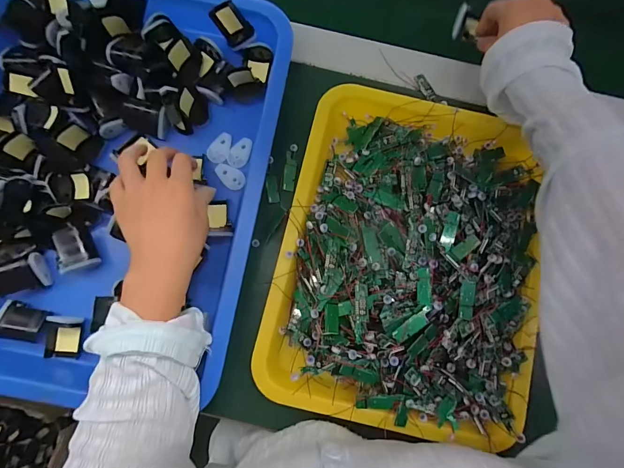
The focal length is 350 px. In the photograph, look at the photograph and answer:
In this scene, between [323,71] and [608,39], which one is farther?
[608,39]

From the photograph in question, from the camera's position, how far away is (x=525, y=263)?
0.338 meters

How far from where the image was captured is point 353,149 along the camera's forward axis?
0.389m

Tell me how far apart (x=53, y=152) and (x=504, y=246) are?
469mm

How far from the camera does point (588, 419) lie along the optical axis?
0.715 ft

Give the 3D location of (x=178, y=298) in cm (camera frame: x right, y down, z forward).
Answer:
(-11.1, 5.4, 29.9)

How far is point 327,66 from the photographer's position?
1.363 ft

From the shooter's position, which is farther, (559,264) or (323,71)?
(323,71)

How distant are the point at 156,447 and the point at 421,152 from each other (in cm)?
36.1

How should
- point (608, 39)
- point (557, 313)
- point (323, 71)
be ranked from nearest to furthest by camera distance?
point (557, 313) < point (323, 71) < point (608, 39)

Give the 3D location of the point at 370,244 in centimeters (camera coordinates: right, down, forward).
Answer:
(5.8, 1.0, 34.3)

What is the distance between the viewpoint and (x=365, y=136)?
1.257ft

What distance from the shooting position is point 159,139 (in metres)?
0.394

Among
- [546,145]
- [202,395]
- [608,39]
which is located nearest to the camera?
[546,145]

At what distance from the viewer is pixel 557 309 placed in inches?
10.11

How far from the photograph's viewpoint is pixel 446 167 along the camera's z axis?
14.22 inches

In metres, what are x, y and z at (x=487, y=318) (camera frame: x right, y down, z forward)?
(0.163, 0.079, 0.318)

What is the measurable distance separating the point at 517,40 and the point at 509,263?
8.15 inches

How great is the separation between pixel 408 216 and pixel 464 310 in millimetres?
102

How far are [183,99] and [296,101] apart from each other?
12.8 centimetres

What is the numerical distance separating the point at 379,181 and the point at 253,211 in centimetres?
13.3

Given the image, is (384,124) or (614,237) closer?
(614,237)

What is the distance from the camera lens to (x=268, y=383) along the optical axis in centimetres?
33.1
